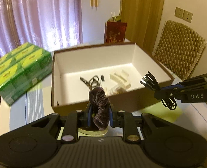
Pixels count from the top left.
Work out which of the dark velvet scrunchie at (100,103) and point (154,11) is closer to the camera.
the dark velvet scrunchie at (100,103)

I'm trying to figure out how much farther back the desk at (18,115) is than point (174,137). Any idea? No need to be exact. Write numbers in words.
twenty-two centimetres

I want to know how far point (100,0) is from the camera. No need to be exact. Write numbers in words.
seventy-one centimetres

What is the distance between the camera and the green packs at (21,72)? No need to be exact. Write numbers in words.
twenty-nine centimetres

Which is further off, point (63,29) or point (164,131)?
point (63,29)

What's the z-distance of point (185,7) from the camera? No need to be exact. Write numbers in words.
fifty-three centimetres

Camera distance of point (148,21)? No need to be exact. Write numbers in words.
seventy-eight centimetres

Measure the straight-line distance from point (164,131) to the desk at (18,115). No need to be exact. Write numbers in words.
forty centimetres

